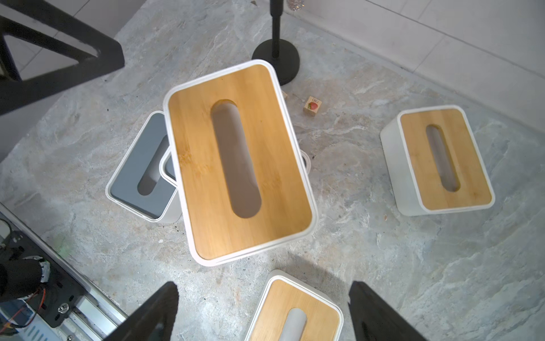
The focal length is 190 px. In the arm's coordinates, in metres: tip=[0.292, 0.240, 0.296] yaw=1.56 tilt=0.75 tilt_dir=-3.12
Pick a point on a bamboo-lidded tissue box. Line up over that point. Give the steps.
Bamboo-lidded tissue box: pixel (440, 179)
Spot straight below the gripper: (269, 254)
Gap right in the image: about 0.300 m
Gap up in the image: about 0.120 m
Image right, in the arm's axes = (cos(yaw), sin(yaw)) = (cos(1.56), sin(1.56)) = (0.011, 1.000)
Image up, in the arm's axes = (-sin(yaw), cos(yaw)) = (-1.000, 0.011)
Move = gap right * image right + gap up * image up = 0.300 * (0.011, 1.000) + 0.120 * (-1.000, 0.011) = (-0.117, 0.301) m
Goal = tip + move = (0.292, 0.240) + (-0.117, 0.301) = (0.175, 0.541) m
Distance to move = sqrt((-0.117)^2 + 0.301^2) = 0.323 m
Lined up to begin with (within 0.02 m)? 0.323 >= 0.02, so no
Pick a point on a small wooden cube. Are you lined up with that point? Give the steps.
Small wooden cube: pixel (313, 104)
Spot straight below the gripper: (269, 254)
Gap right in the image: about 0.100 m
Gap up in the image: about 0.296 m
Image right, in the arm's axes = (cos(yaw), sin(yaw)) = (cos(1.56), sin(1.56)) = (0.011, 1.000)
Image up, in the arm's axes = (-sin(yaw), cos(yaw)) = (-1.000, 0.011)
Move = gap right * image right + gap up * image up = 0.100 * (0.011, 1.000) + 0.296 * (-1.000, 0.011) = (-0.295, 0.103) m
Goal = tip + move = (0.292, 0.240) + (-0.295, 0.103) = (-0.003, 0.343) m
Distance to move = sqrt((-0.295)^2 + 0.103^2) = 0.312 m
Lined up (within 0.02 m)? 0.312 >= 0.02, so no
